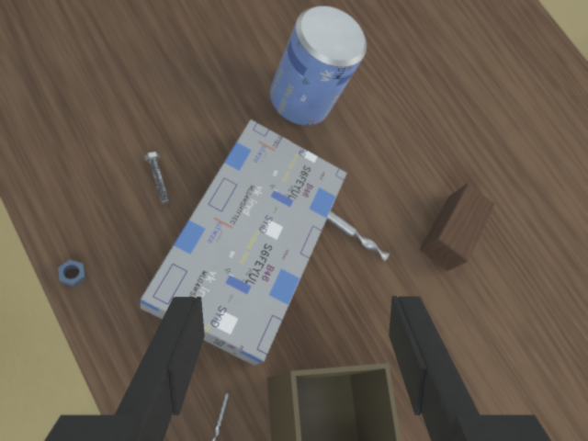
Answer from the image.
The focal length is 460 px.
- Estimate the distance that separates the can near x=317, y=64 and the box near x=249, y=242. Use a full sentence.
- The segment joining the can near x=317, y=64 and the box near x=249, y=242 has a length of 18.1 cm.
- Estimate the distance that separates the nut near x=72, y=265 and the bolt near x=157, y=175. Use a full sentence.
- The segment joining the nut near x=72, y=265 and the bolt near x=157, y=175 has a length of 11.3 cm.
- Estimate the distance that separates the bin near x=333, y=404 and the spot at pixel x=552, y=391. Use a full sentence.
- The segment joining the bin near x=333, y=404 and the spot at pixel x=552, y=391 has a length of 25.5 cm.
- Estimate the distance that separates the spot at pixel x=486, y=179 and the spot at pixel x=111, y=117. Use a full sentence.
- The segment joining the spot at pixel x=486, y=179 and the spot at pixel x=111, y=117 has a length of 44.9 cm.
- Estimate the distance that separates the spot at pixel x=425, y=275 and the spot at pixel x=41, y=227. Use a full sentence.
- The segment joining the spot at pixel x=425, y=275 and the spot at pixel x=41, y=227 has a length of 38.5 cm.
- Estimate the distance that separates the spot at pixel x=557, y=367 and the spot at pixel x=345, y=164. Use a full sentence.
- The segment joining the spot at pixel x=557, y=367 and the spot at pixel x=345, y=164 has a length of 32.5 cm.
